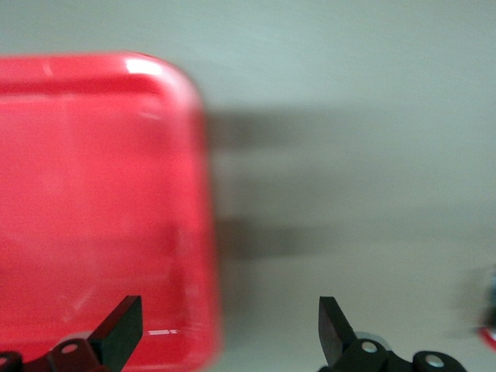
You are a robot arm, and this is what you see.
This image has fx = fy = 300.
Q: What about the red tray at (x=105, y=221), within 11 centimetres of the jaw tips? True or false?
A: false
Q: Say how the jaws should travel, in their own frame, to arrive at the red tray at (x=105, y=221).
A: 10.9 centimetres left, 2.8 centimetres up, 8.5 centimetres forward
